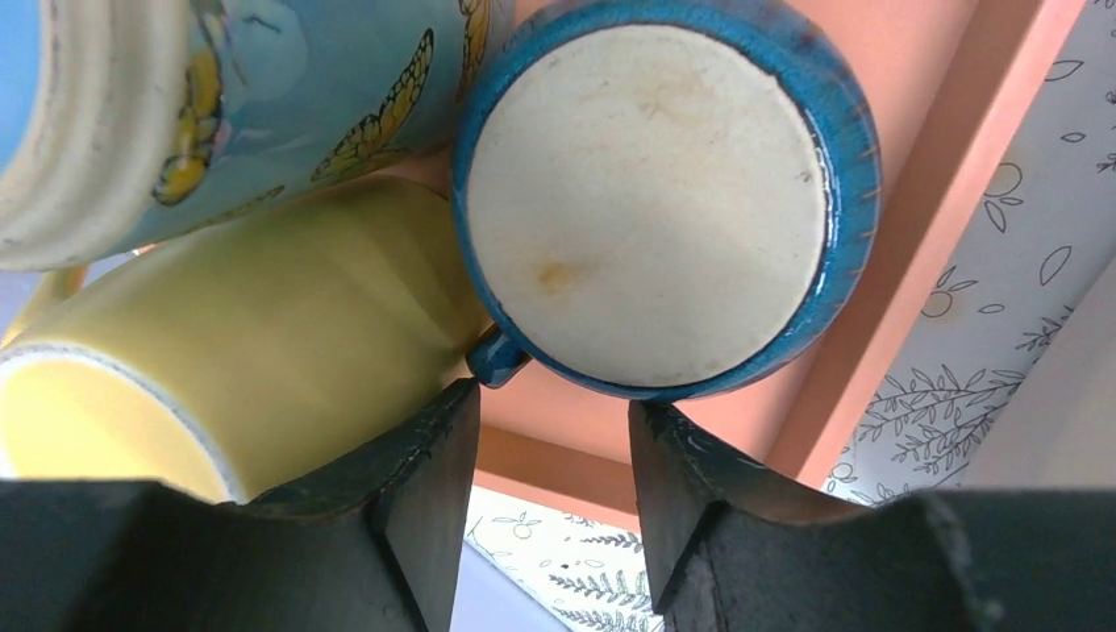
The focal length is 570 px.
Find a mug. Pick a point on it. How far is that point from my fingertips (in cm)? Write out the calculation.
Where the fingertips would meet: at (552, 393), depth ≈ 14.9 cm
Mug: at (667, 148), depth ≈ 9.6 cm
Ahead = object depth - fingertip depth = 9.6 - 14.9 = -5.3 cm
Right of the fingertips ≈ 2.0 cm
Down from the fingertips ≈ -4.8 cm
Straight-line distance = sqrt(ahead^2 + right^2 + down^2) = sqrt((-5.3)^2 + 2.0^2 + (-4.8)^2) = 7.4 cm
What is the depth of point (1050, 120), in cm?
14.2
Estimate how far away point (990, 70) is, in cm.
11.7
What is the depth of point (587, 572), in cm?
24.3
